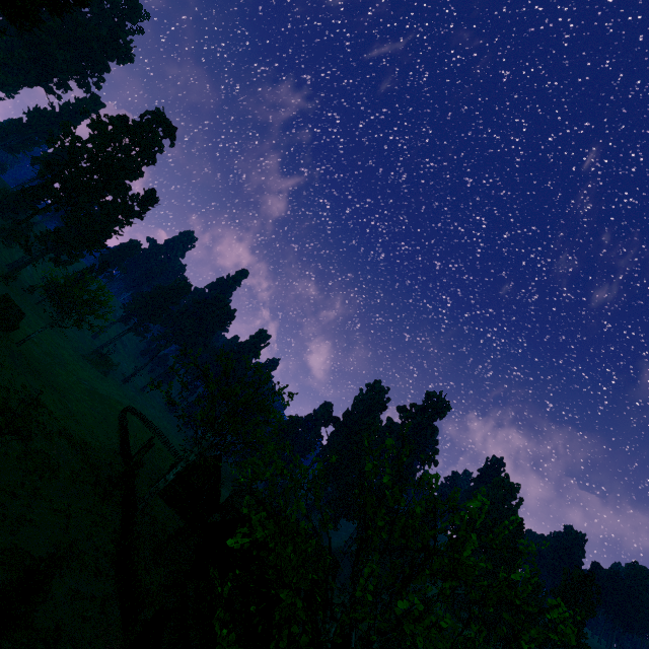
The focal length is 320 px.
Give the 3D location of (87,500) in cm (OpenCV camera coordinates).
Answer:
(-1735, 1289, 2378)

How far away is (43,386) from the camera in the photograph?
3297cm

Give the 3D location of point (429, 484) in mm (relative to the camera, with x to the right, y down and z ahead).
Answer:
(3565, 5426, 11023)

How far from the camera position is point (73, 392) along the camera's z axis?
139 feet

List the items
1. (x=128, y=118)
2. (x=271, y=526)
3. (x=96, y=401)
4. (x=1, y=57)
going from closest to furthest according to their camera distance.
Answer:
(x=271, y=526)
(x=96, y=401)
(x=128, y=118)
(x=1, y=57)

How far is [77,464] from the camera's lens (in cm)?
2625

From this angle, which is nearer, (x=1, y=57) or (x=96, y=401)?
(x=96, y=401)

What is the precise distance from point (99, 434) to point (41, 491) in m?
17.2

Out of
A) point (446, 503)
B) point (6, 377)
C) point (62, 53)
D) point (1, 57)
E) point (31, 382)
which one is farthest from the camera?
point (62, 53)

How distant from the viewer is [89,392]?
4878cm

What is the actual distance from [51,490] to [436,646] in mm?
26687

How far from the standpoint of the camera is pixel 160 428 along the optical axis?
77.6 meters

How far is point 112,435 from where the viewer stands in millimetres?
41031

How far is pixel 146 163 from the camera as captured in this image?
226 feet

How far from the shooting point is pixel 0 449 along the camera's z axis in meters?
20.3

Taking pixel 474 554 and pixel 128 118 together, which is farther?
pixel 474 554

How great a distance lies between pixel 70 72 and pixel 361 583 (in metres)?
114

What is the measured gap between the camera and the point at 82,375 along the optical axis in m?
55.9

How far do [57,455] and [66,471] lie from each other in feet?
5.08

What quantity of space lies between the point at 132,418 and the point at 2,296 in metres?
27.7

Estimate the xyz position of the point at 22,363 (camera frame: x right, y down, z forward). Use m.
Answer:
(-30.27, 3.92, 32.56)

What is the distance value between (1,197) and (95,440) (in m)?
53.3

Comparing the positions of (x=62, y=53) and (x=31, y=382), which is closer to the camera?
(x=31, y=382)
